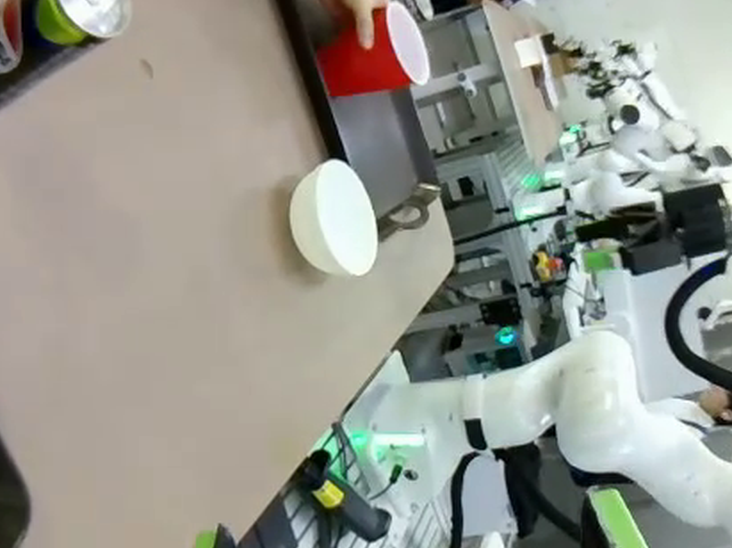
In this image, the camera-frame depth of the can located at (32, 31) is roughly 0.269 m.
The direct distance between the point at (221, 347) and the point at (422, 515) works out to 0.732 m.
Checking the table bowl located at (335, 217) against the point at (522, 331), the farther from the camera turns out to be the point at (522, 331).
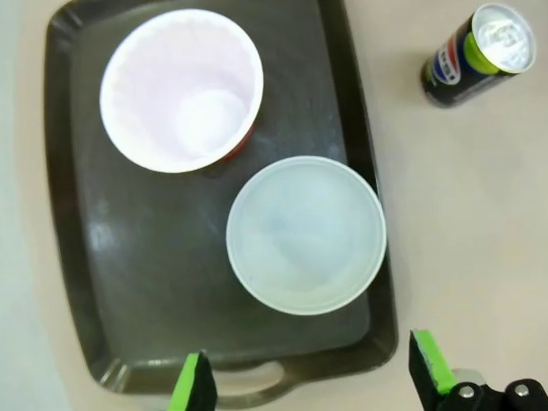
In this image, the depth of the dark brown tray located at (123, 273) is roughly 0.303 m.
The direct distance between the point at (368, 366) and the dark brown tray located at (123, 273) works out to 0.232 m.
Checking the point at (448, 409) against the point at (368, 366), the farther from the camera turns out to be the point at (368, 366).
